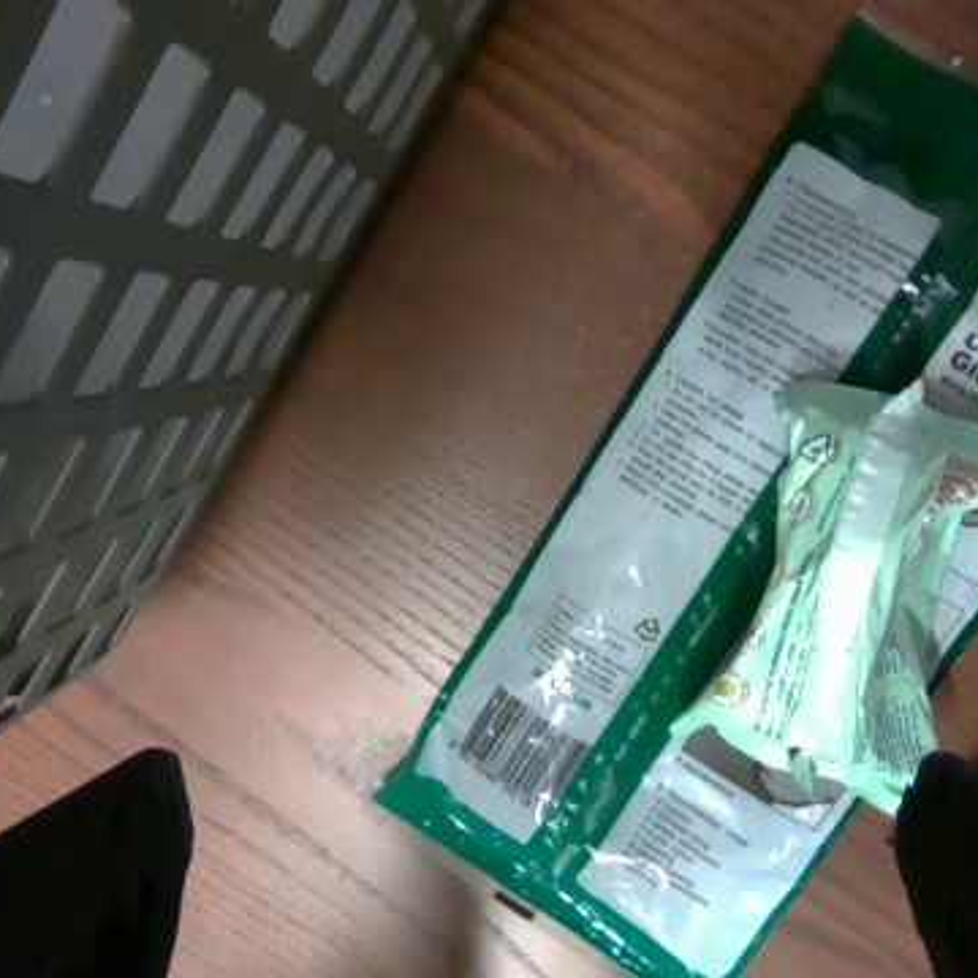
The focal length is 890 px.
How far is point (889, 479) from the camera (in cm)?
23.4
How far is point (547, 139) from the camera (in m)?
0.288
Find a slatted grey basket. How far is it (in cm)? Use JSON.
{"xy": [20, 199], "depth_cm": 11.5}
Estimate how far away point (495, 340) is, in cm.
29.7
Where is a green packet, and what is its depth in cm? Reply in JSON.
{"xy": [816, 704], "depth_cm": 24.6}
